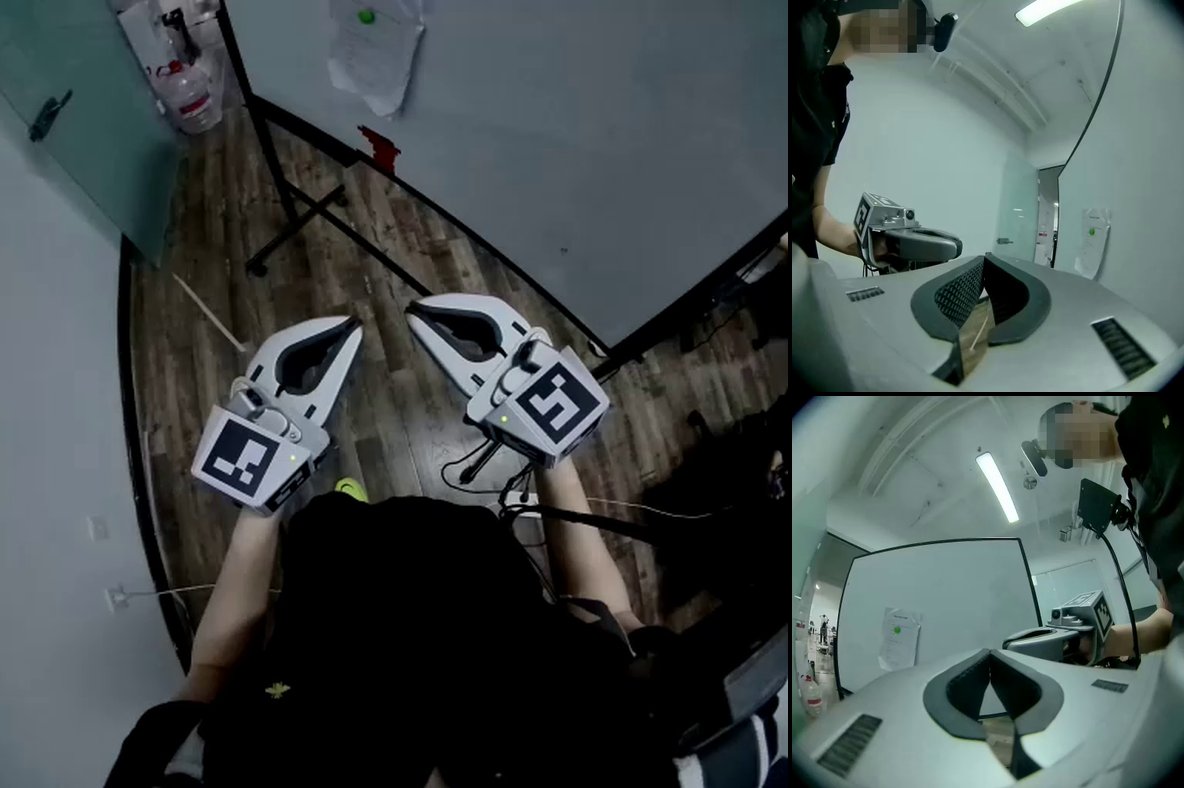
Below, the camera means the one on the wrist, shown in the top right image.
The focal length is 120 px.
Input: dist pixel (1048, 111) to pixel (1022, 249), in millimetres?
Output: 2746 mm
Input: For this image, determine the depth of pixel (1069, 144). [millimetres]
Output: 1792 mm
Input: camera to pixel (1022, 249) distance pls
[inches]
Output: 68.4 in
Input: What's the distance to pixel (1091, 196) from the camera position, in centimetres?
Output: 41.1 cm
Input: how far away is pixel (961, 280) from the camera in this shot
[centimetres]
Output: 6.6 cm
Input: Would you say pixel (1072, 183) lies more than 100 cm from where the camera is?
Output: no
